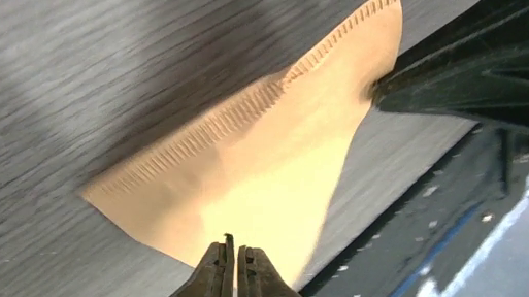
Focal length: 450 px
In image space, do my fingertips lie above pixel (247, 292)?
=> Yes.
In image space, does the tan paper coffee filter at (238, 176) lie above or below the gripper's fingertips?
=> Above.
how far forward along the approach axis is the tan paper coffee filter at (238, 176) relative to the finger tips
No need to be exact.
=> About 0.03 m.
